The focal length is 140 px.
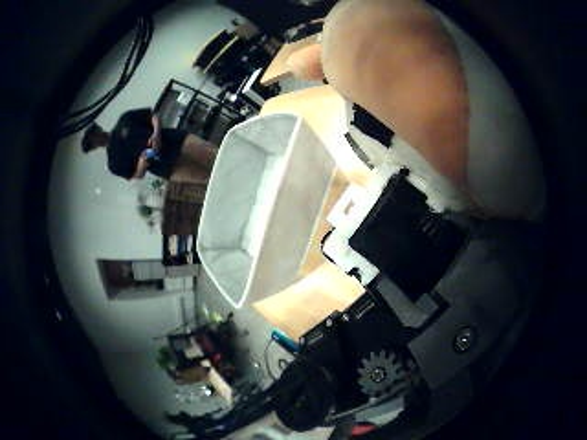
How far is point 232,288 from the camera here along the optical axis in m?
0.246

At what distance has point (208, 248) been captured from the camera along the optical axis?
0.346 meters

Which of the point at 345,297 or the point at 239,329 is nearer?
the point at 345,297

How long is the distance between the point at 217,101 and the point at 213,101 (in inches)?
10.91

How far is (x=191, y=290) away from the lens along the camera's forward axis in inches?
100.82

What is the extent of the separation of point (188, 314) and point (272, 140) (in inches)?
169.48

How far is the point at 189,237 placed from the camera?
204.3cm

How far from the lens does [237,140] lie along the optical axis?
309 millimetres

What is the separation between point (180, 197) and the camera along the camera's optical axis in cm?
158.6

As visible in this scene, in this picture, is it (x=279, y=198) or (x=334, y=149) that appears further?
(x=334, y=149)

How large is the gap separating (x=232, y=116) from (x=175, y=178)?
6.412ft

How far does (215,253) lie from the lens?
344 millimetres

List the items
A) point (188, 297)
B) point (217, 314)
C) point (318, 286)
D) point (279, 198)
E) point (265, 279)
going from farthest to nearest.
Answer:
point (188, 297)
point (217, 314)
point (318, 286)
point (265, 279)
point (279, 198)

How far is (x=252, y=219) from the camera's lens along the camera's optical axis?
416 millimetres

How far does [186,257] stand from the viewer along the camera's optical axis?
2.109m

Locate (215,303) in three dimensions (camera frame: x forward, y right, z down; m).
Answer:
(2.011, -1.364, 1.586)

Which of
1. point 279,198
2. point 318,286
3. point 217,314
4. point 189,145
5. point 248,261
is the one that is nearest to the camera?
point 279,198

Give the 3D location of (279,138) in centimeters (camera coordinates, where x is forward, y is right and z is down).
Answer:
(27.1, -2.4, -16.8)

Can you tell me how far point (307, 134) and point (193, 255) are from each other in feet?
9.298

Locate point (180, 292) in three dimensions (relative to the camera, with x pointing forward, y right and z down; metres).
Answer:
(2.323, -2.539, 1.764)

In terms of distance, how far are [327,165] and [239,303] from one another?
0.994ft

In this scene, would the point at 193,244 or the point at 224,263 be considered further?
the point at 193,244

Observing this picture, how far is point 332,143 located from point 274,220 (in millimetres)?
247
